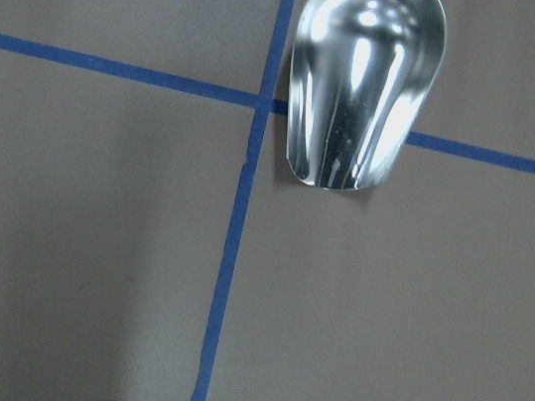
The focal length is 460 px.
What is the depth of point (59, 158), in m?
0.308
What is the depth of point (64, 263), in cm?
30.5
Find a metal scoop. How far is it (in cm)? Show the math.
Pixel: (368, 48)
Edges: (295, 40), (436, 73)
Apparent size = √((436 − 295)² + (73 − 40)²) = 145 px
True size ≈ 9.2 cm
Distance = focal length × true size / apparent size = 460 × 9.2 / 145 = 29.2 cm
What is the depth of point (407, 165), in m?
0.326
